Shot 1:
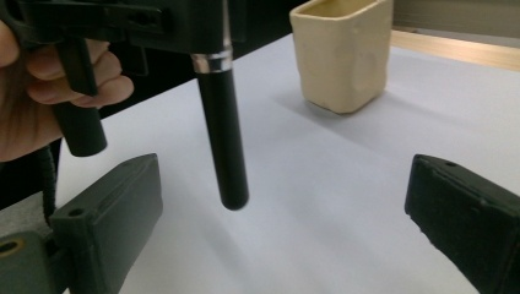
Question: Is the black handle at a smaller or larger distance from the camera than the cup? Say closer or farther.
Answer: closer

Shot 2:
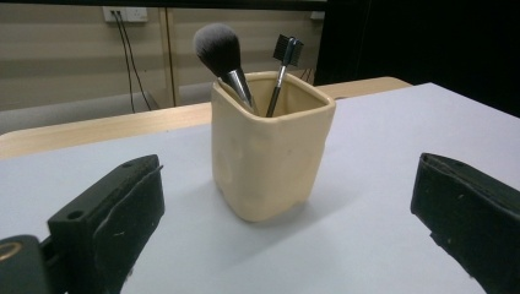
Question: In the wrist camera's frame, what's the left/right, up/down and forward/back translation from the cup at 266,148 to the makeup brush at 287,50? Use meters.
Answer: right by 0.020 metres, up by 0.089 metres and forward by 0.056 metres

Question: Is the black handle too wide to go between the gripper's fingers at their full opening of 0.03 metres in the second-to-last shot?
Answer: no

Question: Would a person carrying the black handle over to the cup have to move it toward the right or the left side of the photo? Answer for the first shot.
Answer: right

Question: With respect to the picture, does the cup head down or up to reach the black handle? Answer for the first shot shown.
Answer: down

